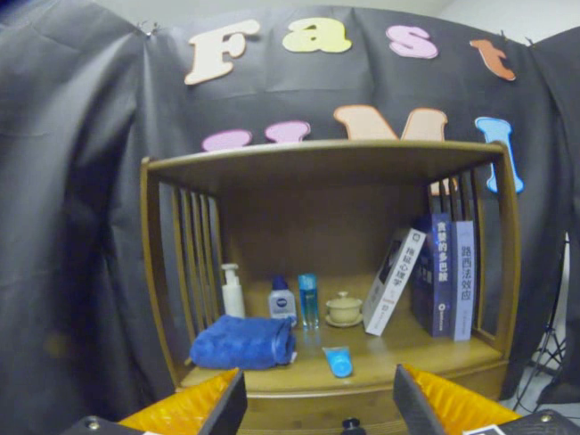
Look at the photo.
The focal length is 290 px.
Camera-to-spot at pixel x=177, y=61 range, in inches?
34.0 inches
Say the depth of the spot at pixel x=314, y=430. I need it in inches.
12.9 inches
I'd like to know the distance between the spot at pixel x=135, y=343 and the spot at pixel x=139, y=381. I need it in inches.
5.7 inches
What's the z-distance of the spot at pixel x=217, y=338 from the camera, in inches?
17.3 inches
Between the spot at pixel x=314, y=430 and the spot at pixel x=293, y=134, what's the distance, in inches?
31.5 inches
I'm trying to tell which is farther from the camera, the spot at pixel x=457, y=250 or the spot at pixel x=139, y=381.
the spot at pixel x=139, y=381
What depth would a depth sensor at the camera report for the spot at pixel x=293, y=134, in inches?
31.7 inches
